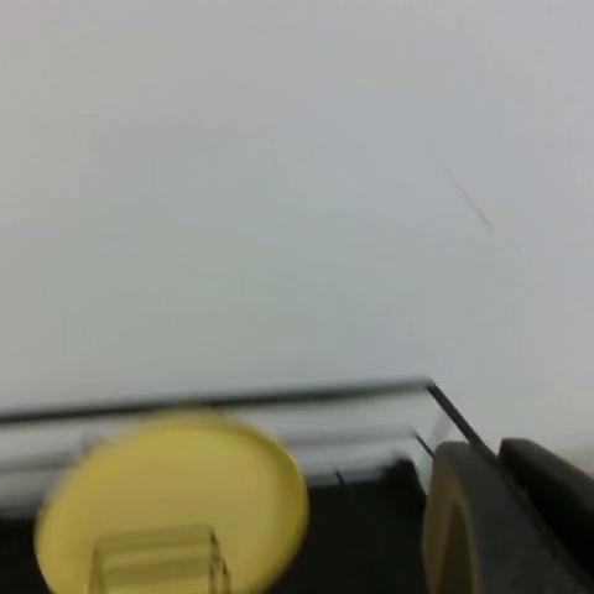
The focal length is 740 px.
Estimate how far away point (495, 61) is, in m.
0.552
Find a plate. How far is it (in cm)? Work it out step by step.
Pixel: (193, 498)
Edges: (46, 503), (307, 503)
Span in the image = 307 - 46 = 261 px
Physical span: about 19.3 cm
Distance = focal length * physical span / span in the image = 740 * 19.3 / 261 = 54.7 cm
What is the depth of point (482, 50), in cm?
54.5
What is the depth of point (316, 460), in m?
0.735
